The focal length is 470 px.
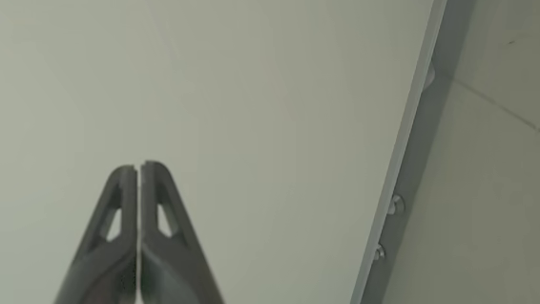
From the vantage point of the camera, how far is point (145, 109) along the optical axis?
674mm

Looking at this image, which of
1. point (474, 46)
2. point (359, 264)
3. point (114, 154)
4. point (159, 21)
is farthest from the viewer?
point (359, 264)

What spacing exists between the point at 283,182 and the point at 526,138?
1.064 ft

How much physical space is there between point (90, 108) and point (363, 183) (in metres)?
0.472

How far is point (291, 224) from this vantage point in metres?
0.853

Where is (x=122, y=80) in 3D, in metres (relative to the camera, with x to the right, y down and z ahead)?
(-0.208, -0.103, 0.644)

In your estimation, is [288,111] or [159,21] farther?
[288,111]

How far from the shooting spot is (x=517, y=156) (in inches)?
28.37

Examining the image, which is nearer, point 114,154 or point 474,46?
point 114,154

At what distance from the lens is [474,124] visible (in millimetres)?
791

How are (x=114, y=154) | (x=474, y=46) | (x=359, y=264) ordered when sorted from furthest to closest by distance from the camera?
(x=359, y=264), (x=474, y=46), (x=114, y=154)

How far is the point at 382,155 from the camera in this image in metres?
0.840

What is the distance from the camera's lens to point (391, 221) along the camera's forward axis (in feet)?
3.297

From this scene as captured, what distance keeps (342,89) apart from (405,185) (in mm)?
286

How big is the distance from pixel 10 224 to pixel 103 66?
1.021ft

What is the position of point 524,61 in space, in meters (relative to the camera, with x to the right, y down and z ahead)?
(0.319, -0.118, 0.705)

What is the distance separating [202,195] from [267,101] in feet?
0.609

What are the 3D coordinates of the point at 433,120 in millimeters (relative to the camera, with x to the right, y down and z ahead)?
(263, -53, 879)

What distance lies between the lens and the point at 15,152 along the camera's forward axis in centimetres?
63.7

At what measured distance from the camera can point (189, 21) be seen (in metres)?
0.638

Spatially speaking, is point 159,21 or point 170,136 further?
point 170,136

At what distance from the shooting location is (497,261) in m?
0.760

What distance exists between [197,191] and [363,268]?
14.37 inches
